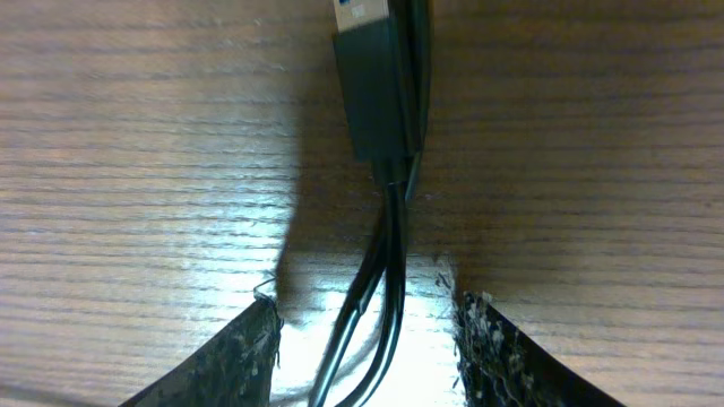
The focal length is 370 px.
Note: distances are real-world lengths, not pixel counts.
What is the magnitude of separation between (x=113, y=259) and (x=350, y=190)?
0.072 metres

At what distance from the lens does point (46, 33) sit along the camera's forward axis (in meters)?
0.087

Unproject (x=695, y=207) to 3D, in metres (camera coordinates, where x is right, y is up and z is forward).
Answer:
(0.081, -0.001, 0.087)

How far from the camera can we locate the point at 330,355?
105mm

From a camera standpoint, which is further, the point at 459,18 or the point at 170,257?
the point at 170,257

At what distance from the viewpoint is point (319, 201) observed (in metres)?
0.094

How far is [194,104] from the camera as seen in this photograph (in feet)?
0.294

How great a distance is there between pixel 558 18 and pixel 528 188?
38 mm

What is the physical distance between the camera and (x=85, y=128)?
93mm

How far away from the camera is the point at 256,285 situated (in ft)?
0.337

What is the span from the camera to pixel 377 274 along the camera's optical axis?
9.7cm

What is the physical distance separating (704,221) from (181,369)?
11.9cm

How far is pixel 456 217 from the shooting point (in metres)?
0.092

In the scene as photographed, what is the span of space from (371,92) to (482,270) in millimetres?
54

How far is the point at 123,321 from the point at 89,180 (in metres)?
0.044

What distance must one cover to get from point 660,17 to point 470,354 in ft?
0.276

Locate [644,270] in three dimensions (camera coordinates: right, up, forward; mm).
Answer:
(73, -18, 93)

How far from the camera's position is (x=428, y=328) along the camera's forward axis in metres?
0.102

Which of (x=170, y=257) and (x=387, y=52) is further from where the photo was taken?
(x=170, y=257)

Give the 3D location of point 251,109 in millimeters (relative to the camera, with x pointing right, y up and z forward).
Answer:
(-26, 22, 89)
